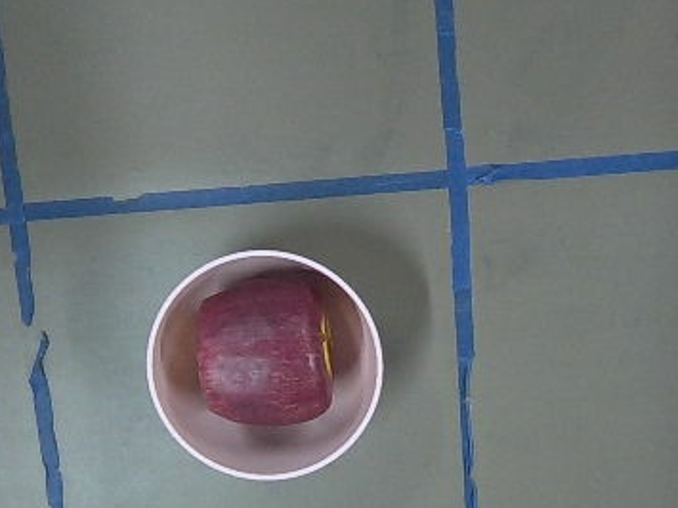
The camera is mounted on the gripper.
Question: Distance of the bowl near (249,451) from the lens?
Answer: 18.6 inches.

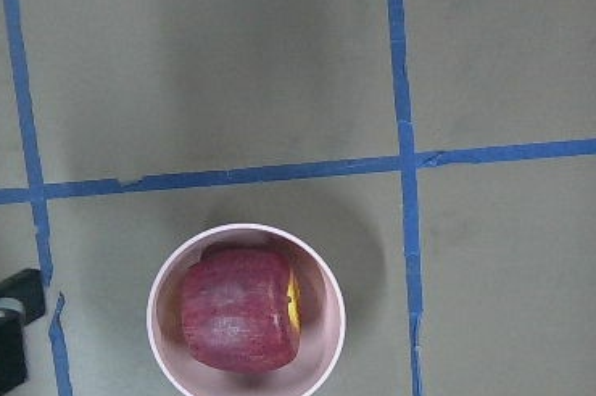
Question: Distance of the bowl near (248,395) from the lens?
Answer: 18.6 inches.

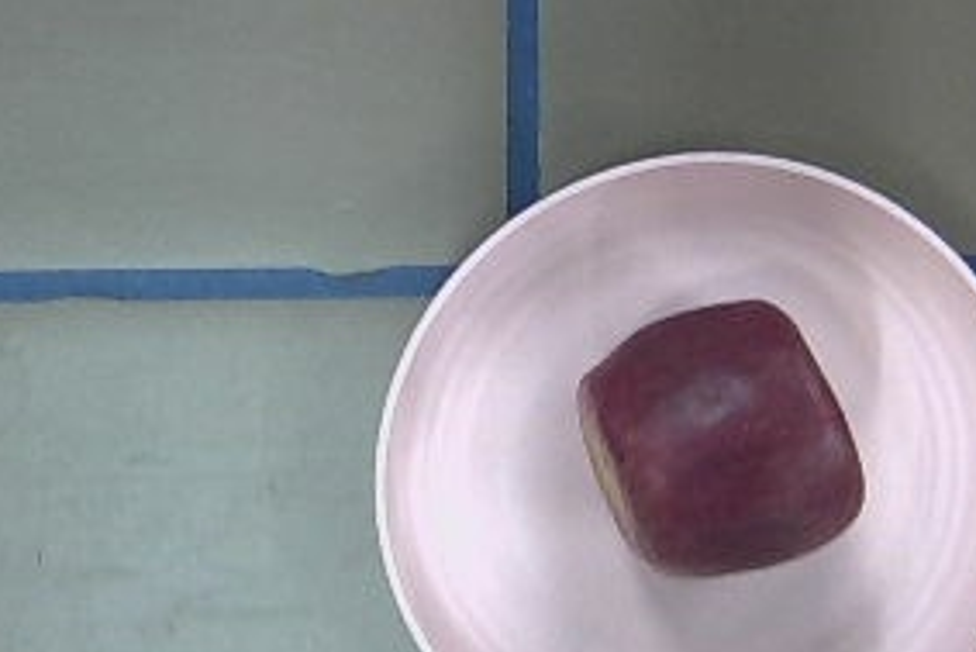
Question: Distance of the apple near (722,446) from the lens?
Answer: 16.4 inches.

